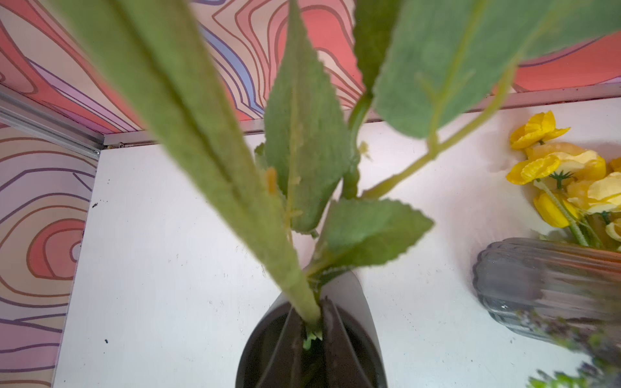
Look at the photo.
Which way across the photo must the yellow bloom located at <540, 128> be dragged so that it reaches the black vase located at <281, 344>? Answer right or left.
=> left
In the camera image, is the black vase located at <281, 344> up or down from the yellow bloom located at <540, 128>?
=> down
When the black vase located at <281, 344> is moved over to the yellow bloom located at <540, 128>, does it end up farther from the camera or closer to it?
=> farther
